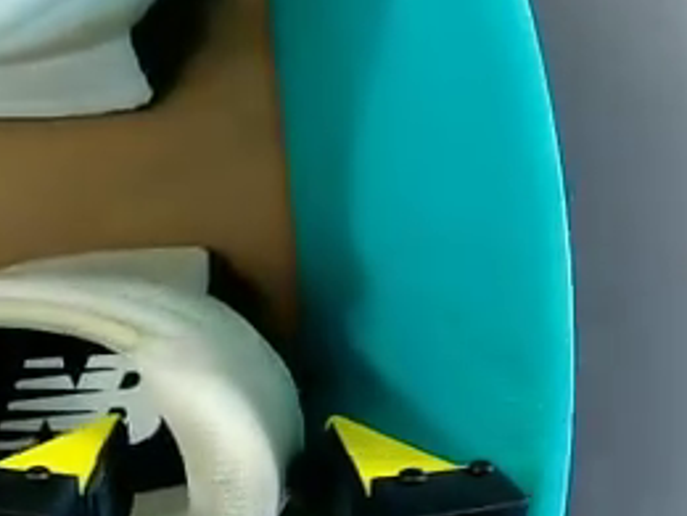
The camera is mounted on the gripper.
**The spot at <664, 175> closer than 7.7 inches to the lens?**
no

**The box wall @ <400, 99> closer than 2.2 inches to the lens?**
no

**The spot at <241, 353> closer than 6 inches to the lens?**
yes

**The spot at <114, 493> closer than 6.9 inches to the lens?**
yes

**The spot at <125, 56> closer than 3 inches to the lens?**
no

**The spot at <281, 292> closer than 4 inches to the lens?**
no

